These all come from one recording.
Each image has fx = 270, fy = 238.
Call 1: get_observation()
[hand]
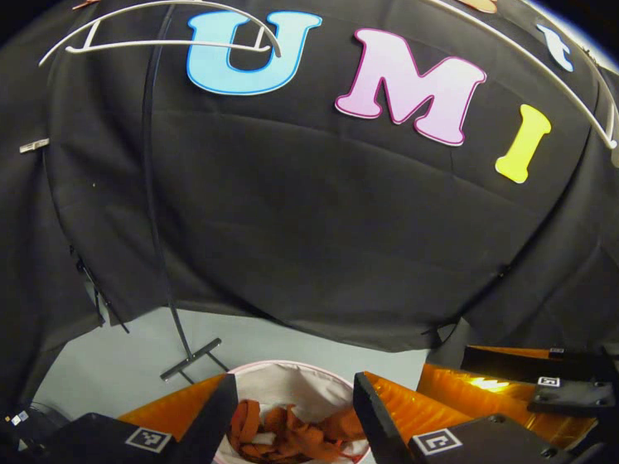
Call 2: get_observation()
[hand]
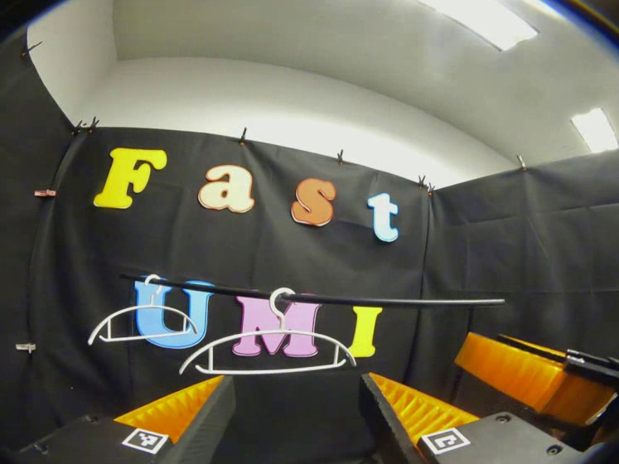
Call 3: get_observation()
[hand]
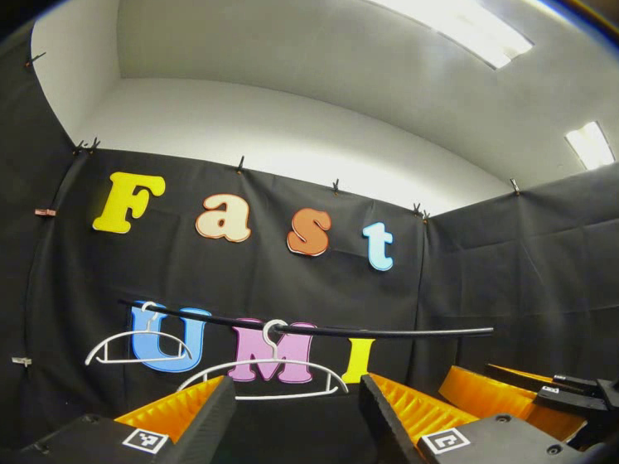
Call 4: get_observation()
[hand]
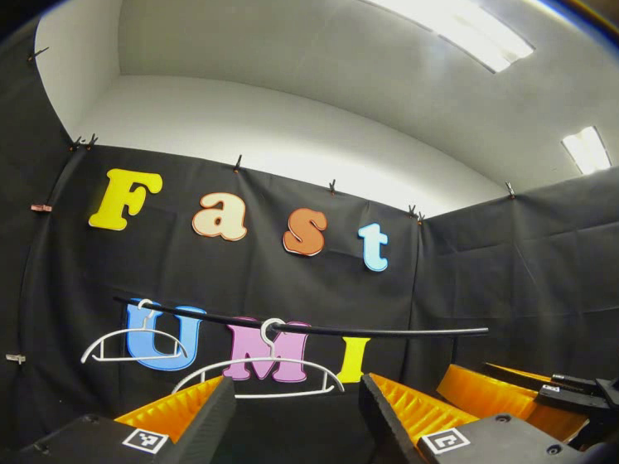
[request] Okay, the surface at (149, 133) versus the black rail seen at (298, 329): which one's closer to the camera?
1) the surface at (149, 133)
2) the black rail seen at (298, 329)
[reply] 2
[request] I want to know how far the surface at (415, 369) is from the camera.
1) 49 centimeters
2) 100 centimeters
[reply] 2
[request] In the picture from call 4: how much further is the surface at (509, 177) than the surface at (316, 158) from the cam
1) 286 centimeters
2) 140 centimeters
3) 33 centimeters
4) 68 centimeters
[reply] 4
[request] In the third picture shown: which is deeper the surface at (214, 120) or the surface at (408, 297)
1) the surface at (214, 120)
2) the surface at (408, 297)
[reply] 1
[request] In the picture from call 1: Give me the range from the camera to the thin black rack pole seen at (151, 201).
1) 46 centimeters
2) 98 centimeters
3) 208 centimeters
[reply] 1
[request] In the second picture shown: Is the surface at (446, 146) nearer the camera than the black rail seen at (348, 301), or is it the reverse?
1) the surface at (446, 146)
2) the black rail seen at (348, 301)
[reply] 2
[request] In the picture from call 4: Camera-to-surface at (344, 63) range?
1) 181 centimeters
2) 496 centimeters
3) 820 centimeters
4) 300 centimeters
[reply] 1
